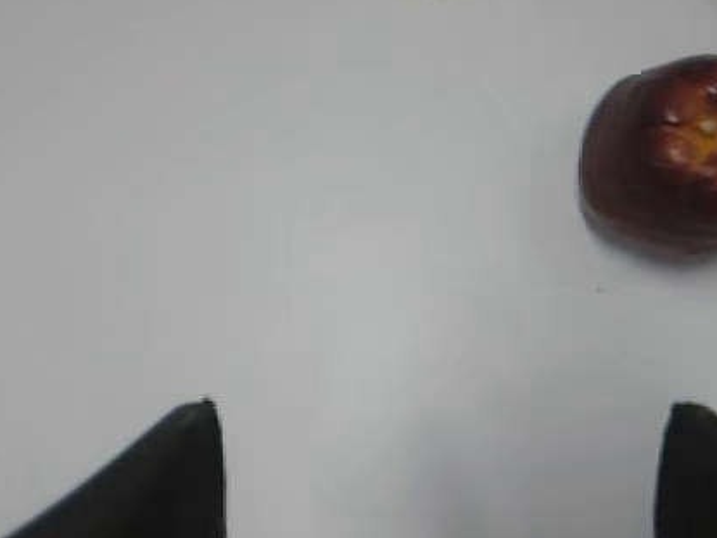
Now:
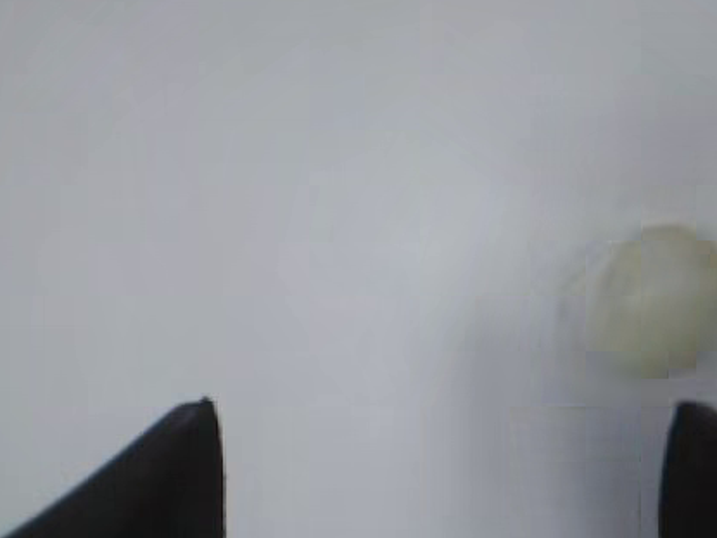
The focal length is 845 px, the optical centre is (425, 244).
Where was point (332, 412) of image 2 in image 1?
[189, 74]
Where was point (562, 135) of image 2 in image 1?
out of view
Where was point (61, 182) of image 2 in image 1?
out of view
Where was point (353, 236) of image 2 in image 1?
out of view
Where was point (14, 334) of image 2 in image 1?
out of view
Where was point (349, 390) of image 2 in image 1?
[203, 51]
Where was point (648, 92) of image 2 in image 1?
out of view
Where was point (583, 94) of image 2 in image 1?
out of view
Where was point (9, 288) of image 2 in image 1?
out of view
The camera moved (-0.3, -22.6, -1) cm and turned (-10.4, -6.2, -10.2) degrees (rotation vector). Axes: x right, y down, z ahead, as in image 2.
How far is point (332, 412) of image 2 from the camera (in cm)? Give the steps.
In image 1: (189, 74)
Lens distortion: small
Without the rotation = (189, 74) rotated by (10.4, 6.2, 10.2) degrees = (323, -120)
Disparity in y = -120 − 412 = -532 px
Pixels from centre = -120 − 244 = -364 px
Depth = (focal length × move down − pixels from centre × move ahead) / disparity = (845 × (-22.6) − (-364) × (-1)) / (-532) = (-19097 − 364) / (-532) = -19461 / (-532) = 36.6 cm
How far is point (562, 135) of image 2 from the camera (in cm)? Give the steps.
In image 1: out of view, so can't triangulate
Depth ≈ 36.2 cm
